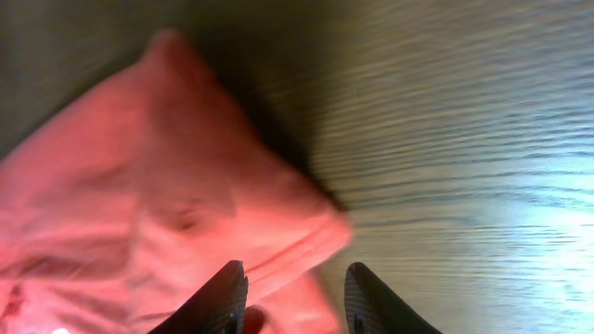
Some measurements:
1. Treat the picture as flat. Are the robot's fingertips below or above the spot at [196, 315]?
Above.
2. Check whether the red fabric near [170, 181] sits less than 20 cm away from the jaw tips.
Yes.
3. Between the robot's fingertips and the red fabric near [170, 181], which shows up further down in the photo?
The robot's fingertips.
